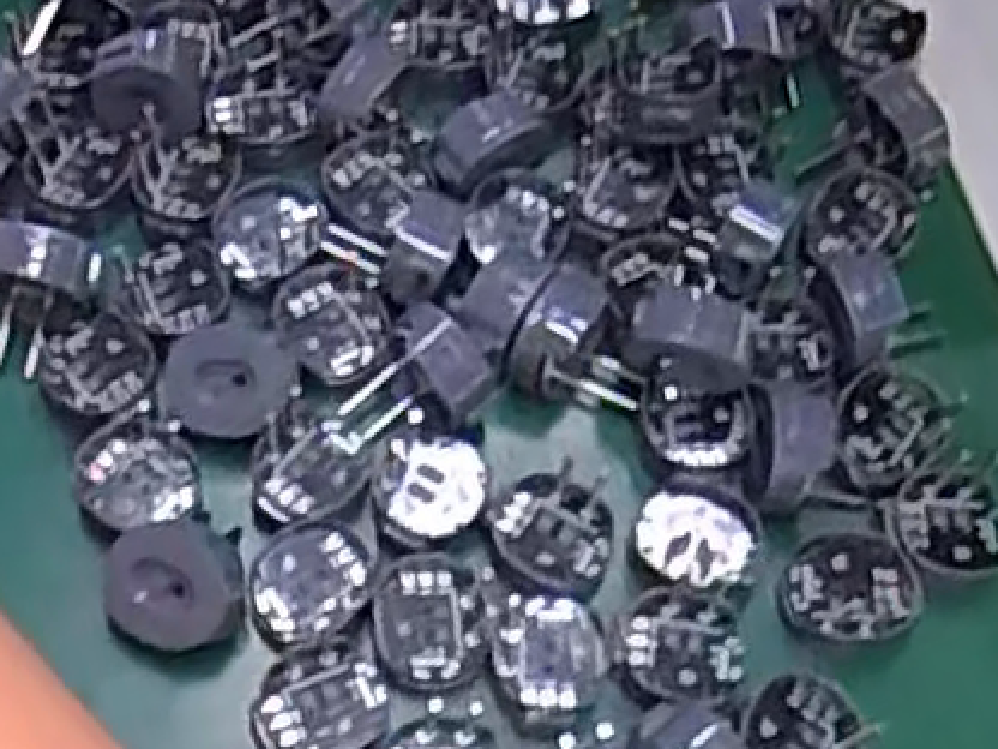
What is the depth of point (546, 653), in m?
0.35
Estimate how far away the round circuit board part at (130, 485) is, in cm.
37.2
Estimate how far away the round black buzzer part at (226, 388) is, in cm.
37.6
